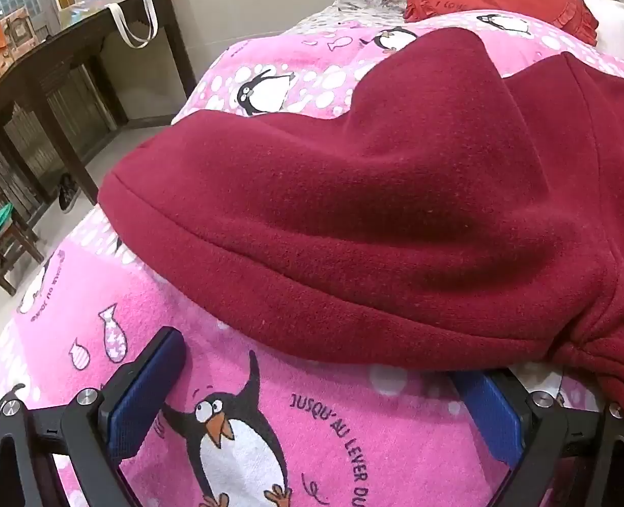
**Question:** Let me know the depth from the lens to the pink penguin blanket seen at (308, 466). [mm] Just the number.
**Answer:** 81

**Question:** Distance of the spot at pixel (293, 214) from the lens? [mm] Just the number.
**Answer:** 94

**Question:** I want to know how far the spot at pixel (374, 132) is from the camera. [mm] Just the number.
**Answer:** 95

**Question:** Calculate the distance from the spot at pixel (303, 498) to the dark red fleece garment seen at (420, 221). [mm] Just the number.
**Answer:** 90

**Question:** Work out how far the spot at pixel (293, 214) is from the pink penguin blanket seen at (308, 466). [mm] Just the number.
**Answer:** 79

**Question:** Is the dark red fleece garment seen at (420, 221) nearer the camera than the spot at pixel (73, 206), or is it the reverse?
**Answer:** dark red fleece garment seen at (420, 221)

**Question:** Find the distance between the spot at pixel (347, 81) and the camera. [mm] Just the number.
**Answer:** 188

